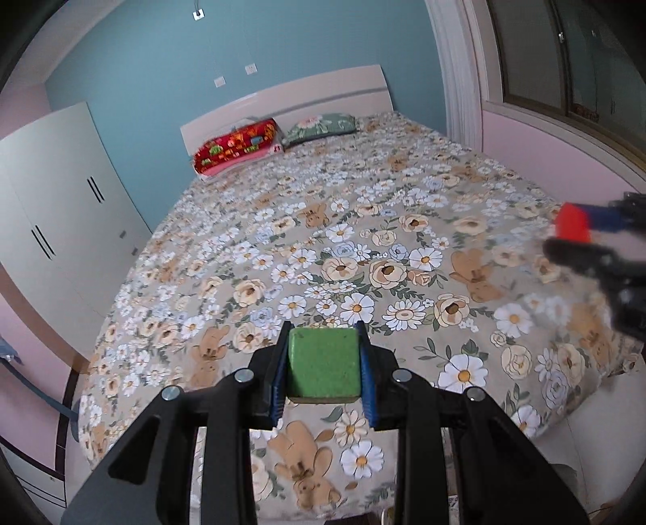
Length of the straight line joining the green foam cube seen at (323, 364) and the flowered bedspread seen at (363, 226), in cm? 63.2 cm
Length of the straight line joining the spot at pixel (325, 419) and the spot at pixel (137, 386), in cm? 51.8 cm
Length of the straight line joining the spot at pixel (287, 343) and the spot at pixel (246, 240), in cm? 77.0 cm
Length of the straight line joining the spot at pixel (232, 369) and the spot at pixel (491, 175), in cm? 104.7 cm
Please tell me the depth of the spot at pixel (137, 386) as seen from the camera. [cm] 45.8 cm
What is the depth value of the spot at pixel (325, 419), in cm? 34.1 cm
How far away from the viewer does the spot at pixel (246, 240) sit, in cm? 81.8 cm
